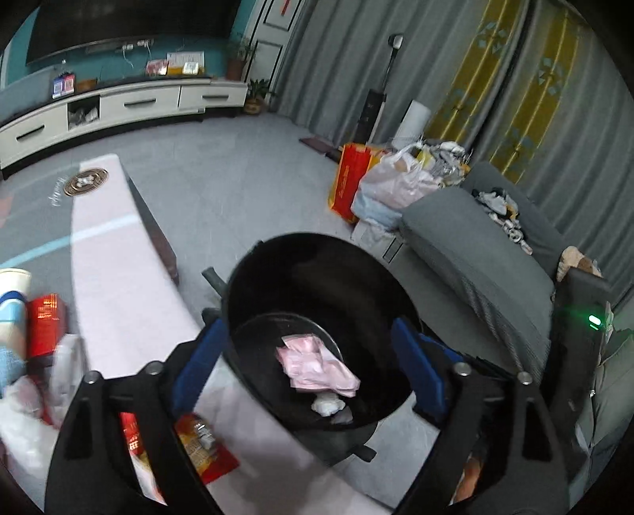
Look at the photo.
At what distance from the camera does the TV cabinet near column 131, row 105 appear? About 105.6 centimetres
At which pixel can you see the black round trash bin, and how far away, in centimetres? column 277, row 277, 31.7 centimetres
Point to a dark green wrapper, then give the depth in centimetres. I don't see any dark green wrapper in this image.
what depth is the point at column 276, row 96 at About 209.4 centimetres
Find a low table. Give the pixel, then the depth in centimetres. column 115, row 254, 19.8 centimetres
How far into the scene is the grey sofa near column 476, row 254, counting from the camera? About 53.5 centimetres
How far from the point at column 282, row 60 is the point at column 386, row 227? About 215.3 centimetres
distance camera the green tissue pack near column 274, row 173 This image doesn't seem to have a green tissue pack in it.
